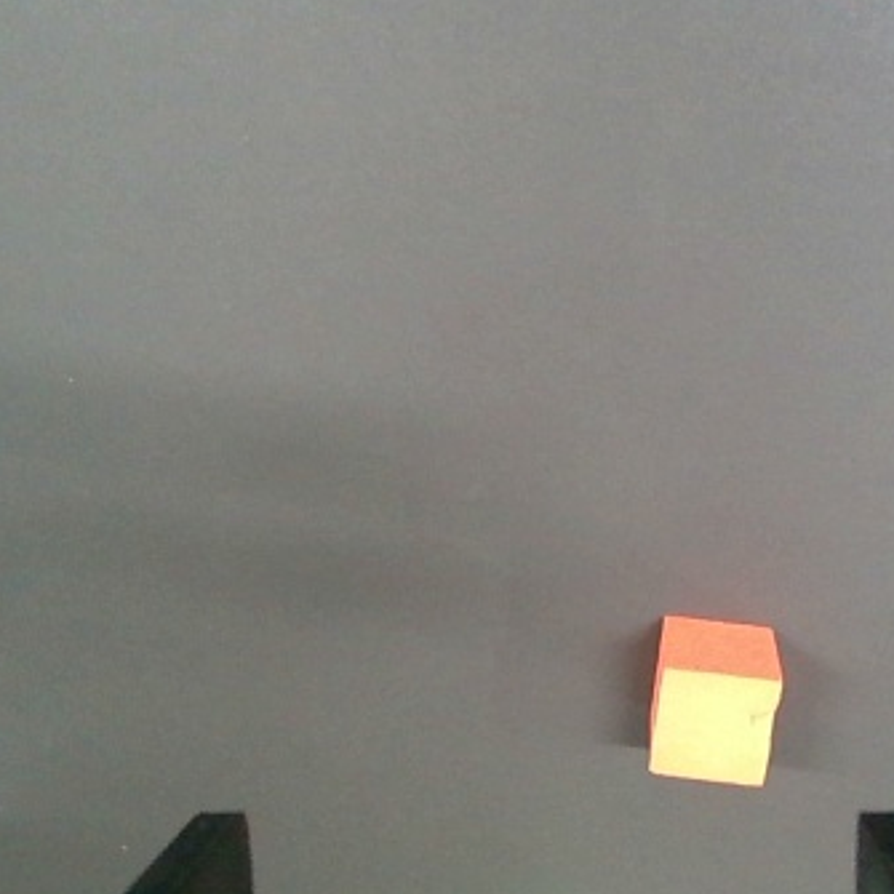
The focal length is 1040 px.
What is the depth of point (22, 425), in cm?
55.8
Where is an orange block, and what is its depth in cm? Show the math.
Position in the image: (716, 679)
Edges: (707, 781), (725, 622)
Apparent span = √((725 - 707)² + (781 - 622)²) = 160 px
Physical span ≈ 8.4 cm
Depth = focal length × physical span / apparent span = 1040 × 8.4 / 160 = 54.6 cm
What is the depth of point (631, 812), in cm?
61.1
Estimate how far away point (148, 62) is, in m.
0.498
